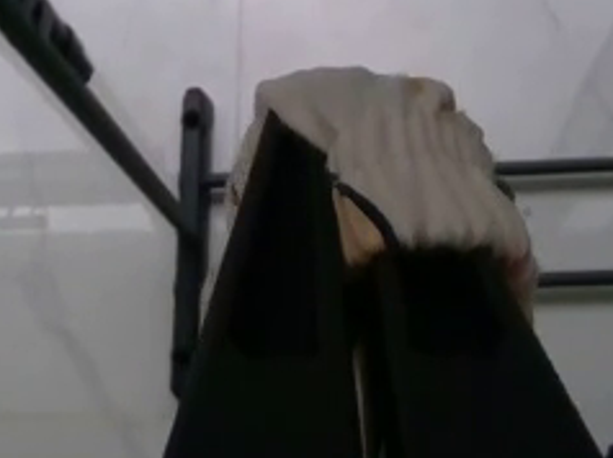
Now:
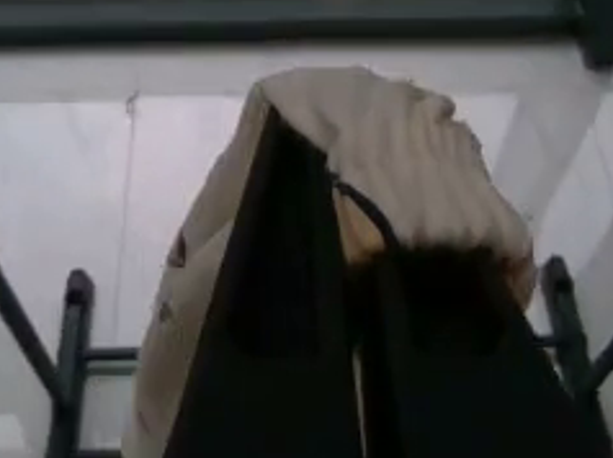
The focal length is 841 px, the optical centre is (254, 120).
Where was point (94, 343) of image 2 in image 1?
[215, 168]
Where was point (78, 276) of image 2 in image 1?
[195, 95]
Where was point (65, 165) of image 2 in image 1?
out of view
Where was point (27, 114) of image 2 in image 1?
out of view
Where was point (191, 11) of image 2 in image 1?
out of view
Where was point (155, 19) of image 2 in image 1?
out of view
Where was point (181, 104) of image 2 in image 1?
out of view
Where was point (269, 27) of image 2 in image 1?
out of view
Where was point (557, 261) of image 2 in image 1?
out of view
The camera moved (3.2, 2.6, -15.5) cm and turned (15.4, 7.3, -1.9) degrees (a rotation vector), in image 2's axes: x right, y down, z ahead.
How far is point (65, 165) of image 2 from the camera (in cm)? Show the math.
In image 1: out of view, so can't triangulate
Estimated depth ~ 140.8 cm
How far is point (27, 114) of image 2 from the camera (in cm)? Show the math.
In image 1: out of view, so can't triangulate
Estimated depth ~ 147.4 cm
